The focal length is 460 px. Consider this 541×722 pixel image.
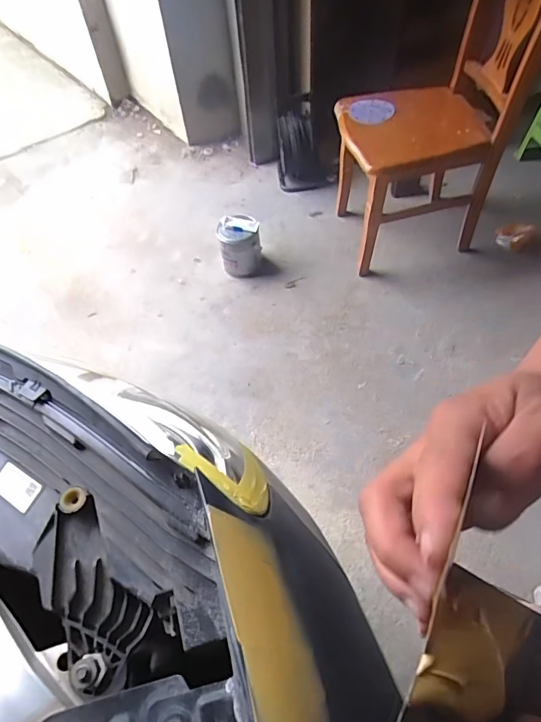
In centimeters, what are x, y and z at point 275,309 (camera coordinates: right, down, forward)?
(1.3, -15.2, 165.3)

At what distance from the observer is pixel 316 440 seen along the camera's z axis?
1.345 metres

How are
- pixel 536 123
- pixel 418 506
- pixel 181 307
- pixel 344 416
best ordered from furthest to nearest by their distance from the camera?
1. pixel 536 123
2. pixel 181 307
3. pixel 344 416
4. pixel 418 506

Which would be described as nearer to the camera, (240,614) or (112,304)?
(240,614)

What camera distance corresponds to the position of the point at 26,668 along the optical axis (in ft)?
1.001

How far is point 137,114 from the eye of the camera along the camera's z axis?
260.6 centimetres

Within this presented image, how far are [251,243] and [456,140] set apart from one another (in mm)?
699

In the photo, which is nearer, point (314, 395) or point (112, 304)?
point (314, 395)

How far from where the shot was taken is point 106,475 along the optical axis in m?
0.404

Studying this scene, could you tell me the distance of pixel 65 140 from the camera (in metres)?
2.382

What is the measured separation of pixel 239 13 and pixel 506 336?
1.472m

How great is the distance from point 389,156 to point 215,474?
1.329 m

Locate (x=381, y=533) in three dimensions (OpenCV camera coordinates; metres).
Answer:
(0.044, 0.071, 0.175)

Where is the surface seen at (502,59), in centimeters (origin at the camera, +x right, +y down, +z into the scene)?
(68.4, -86.0, 154.2)

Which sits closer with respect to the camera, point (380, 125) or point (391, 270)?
point (380, 125)

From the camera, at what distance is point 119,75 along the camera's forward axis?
2.480m

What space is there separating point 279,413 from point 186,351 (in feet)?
1.308

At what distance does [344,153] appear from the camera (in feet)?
5.675

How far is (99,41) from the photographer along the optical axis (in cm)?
245.0

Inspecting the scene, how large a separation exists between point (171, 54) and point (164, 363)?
1347 mm

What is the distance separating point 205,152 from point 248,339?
1229 millimetres

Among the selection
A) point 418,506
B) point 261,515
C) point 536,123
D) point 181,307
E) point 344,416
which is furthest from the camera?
point 536,123

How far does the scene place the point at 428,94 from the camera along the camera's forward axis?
5.297 ft
